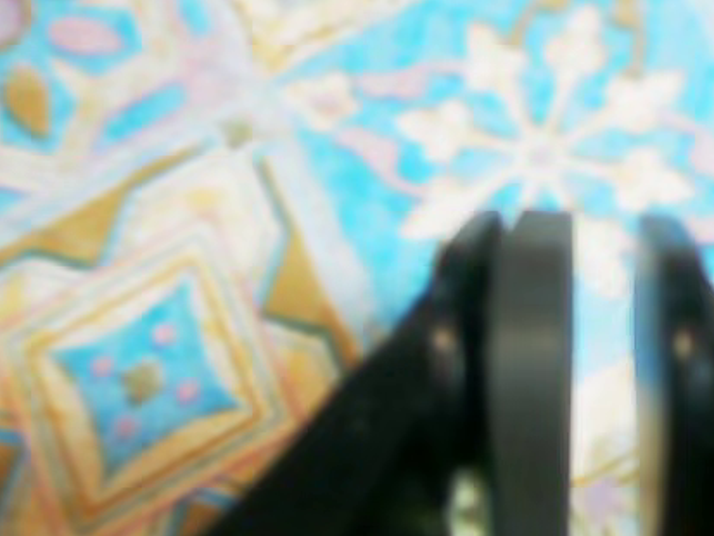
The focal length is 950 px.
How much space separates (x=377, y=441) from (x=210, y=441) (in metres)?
0.117

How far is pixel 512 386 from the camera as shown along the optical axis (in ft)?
0.294

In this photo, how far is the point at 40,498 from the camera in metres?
0.199

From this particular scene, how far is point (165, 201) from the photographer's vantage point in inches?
8.27

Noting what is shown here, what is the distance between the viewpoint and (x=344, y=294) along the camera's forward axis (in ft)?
0.636

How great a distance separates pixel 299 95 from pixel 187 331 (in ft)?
0.176

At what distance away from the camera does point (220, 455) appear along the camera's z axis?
0.630 feet

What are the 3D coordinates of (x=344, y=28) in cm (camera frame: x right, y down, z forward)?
(-0.1, -5.0, 21.0)

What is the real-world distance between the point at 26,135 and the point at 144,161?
0.088 ft

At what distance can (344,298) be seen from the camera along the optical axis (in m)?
0.194

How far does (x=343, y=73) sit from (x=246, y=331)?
5.7 centimetres

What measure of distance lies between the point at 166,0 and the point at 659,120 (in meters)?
0.110

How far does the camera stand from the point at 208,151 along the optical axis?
211 mm

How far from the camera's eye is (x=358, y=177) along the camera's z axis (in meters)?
0.200

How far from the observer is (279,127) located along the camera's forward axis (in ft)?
0.682

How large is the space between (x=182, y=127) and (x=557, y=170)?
3.11 inches

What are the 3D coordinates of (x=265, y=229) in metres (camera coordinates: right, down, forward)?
(-0.017, -0.007, 0.202)

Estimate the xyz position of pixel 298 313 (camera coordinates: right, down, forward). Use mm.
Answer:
(-10, 9, 195)
